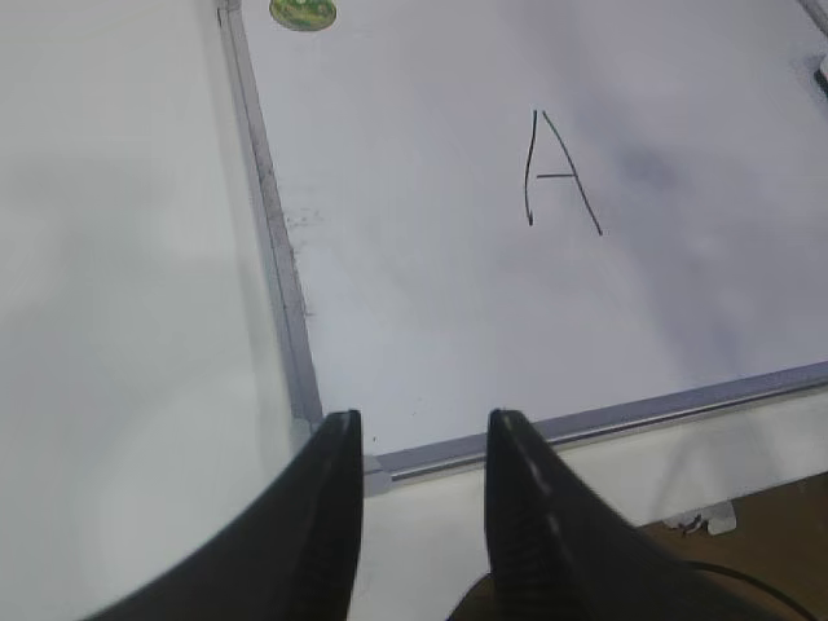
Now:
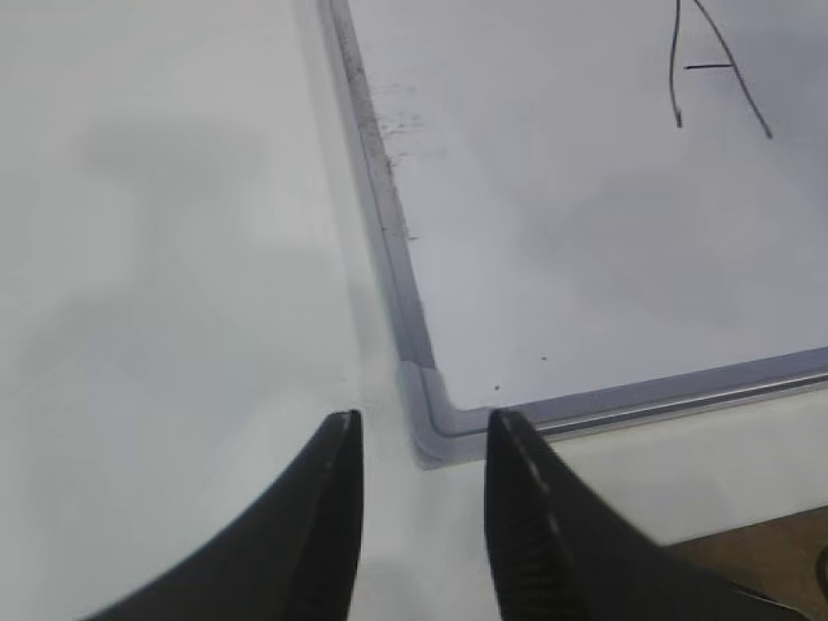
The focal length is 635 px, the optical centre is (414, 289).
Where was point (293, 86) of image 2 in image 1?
[211, 182]
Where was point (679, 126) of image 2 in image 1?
[531, 224]
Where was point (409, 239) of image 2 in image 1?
[307, 315]
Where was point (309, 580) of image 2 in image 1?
on the gripper
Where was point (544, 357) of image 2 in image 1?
[415, 415]
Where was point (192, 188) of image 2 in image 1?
[116, 270]
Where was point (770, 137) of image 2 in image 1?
[601, 234]
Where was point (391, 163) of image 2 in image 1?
[294, 251]
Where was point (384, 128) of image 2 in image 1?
[289, 221]
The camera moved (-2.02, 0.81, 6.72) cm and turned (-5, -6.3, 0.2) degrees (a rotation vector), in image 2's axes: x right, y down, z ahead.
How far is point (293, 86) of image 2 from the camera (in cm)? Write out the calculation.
Match in image 1: (211, 182)
Lens distortion: small
Corrected for the turn = (211, 182) rotated by (5, 6.3, -0.2) degrees = (282, 128)
Disparity in y = 128 − 86 = 42 px
Pixels from centre = 128 − 289 = -161 px
Depth = (focal length × move down − pixels from centre × move ahead) / disparity = (635 × 0.81 − (-161) × 6.72) / 42 = (514.35 − (-1081.92)) / 42 = 1596.27 / 42 = 38.0 cm
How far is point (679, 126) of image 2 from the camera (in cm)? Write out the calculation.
Match in image 1: (531, 224)
Lens distortion: small
Corrected for the turn = (531, 224) rotated by (5, 6.3, -0.2) degrees = (607, 164)
Disparity in x = 607 − 679 = -72 px
Pixels from centre = 607 − 414 = 193 px
Depth = (focal length × move right − pixels from centre × move ahead) / disparity = (635 × (-2.02) − 193 × 6.72) / (-72) = (-1282.7 − 1296.96) / (-72) = -2579.66 / (-72) = 35.8 cm
